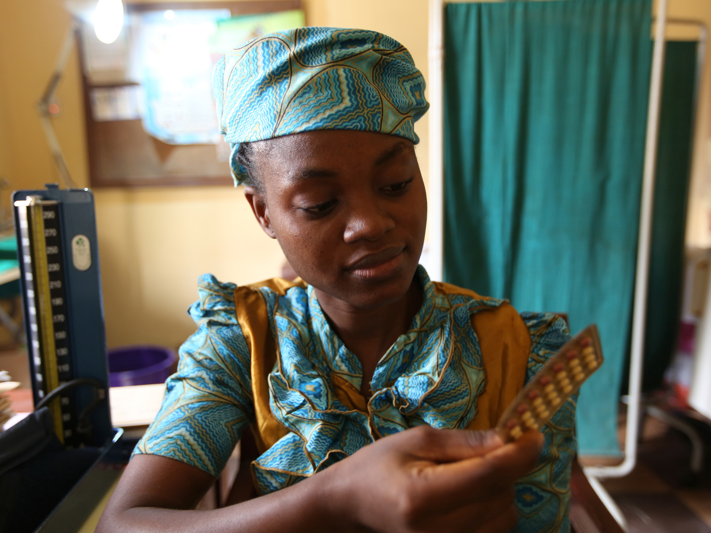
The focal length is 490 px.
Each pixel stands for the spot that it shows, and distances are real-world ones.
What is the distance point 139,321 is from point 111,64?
4.41 feet

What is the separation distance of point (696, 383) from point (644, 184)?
81 centimetres

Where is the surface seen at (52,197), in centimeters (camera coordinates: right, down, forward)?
(-48, -11, 77)

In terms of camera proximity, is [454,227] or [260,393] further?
[454,227]

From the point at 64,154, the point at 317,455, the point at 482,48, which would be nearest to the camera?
the point at 317,455

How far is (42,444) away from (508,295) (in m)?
1.46

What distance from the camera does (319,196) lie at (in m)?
0.60

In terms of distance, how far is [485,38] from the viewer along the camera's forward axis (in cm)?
160

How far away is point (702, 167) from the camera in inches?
86.9

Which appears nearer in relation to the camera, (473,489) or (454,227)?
(473,489)

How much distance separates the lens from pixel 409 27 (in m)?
2.45

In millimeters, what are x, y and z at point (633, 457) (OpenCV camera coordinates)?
(1021, 704, 1848)

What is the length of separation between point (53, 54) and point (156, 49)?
21.8 inches

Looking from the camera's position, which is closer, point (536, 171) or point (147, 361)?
point (536, 171)

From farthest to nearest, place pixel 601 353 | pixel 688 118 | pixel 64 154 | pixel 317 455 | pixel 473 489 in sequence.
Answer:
pixel 64 154
pixel 688 118
pixel 317 455
pixel 601 353
pixel 473 489

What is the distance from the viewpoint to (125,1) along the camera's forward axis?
7.75 ft

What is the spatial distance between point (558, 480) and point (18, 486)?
2.45ft

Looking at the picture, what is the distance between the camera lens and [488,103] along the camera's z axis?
1642mm

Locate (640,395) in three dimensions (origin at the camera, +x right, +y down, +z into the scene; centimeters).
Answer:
(111, 51, 197)

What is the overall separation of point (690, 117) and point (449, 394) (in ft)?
6.73

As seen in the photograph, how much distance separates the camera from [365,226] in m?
0.59

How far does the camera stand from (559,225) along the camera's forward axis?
1709 millimetres

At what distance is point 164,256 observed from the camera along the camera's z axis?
8.66ft
